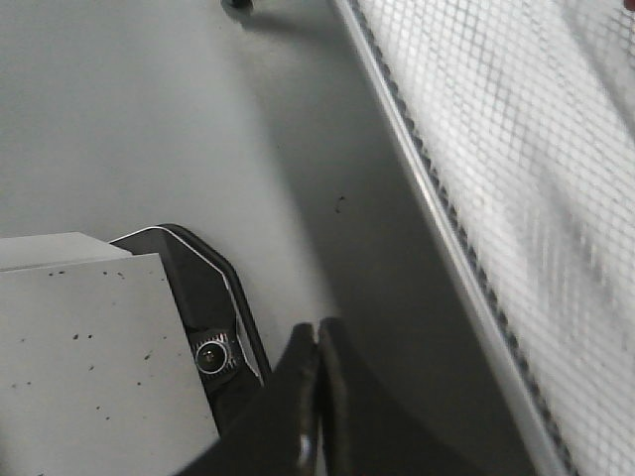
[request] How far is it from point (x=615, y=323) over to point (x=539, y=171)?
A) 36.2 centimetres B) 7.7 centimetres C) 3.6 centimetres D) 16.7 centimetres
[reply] B) 7.7 centimetres
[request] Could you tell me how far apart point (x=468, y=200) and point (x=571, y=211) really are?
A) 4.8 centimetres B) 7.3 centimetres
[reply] A) 4.8 centimetres
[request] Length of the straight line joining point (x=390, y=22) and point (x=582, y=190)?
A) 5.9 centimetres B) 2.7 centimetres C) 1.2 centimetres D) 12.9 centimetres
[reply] D) 12.9 centimetres
